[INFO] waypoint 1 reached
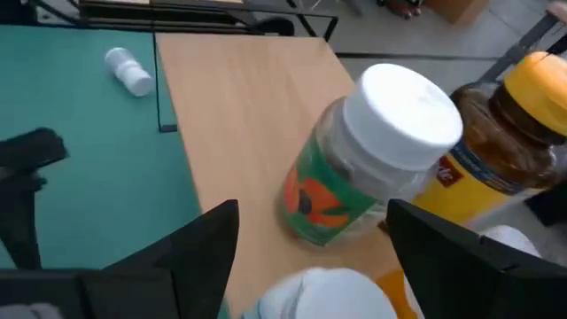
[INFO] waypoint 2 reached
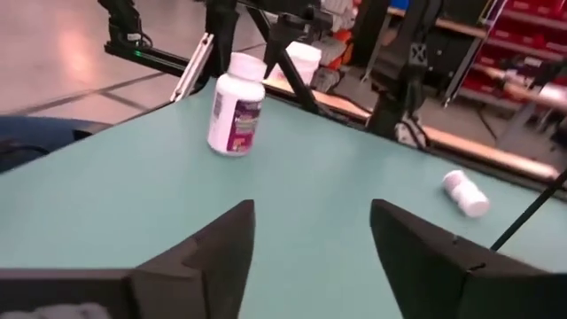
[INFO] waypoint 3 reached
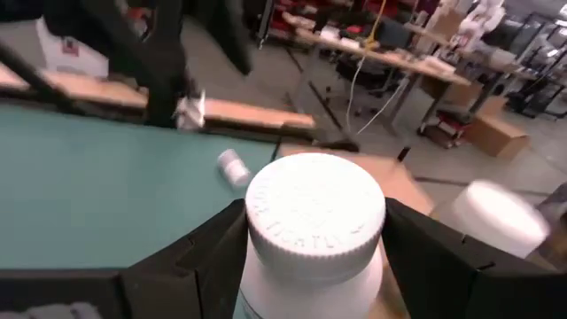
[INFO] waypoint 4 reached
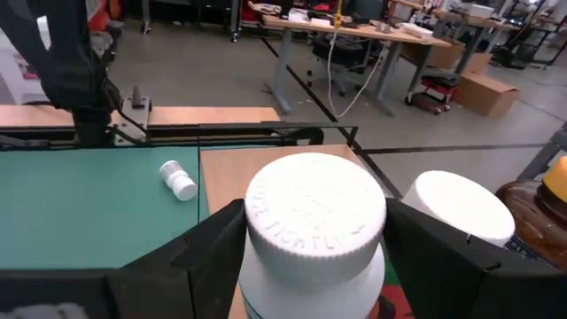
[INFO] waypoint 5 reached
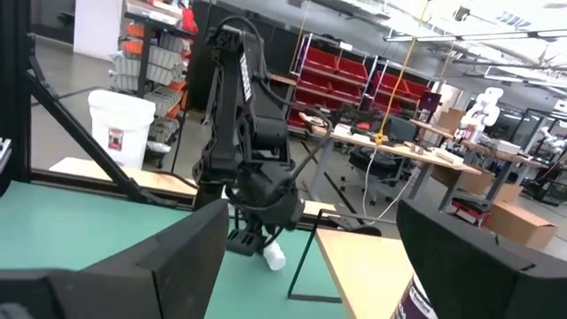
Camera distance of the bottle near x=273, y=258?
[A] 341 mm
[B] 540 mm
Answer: B
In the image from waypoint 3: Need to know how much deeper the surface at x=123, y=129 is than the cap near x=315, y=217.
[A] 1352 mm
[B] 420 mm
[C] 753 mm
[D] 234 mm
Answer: B
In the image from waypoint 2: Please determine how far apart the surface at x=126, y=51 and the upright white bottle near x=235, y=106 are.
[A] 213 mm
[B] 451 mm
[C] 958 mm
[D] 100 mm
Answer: B
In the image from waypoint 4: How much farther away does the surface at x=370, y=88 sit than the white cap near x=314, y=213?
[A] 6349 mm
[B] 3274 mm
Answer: B
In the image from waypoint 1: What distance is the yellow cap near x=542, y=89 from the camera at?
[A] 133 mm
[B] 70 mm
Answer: A
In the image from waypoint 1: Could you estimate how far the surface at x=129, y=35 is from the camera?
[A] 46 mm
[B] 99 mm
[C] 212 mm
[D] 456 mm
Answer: D
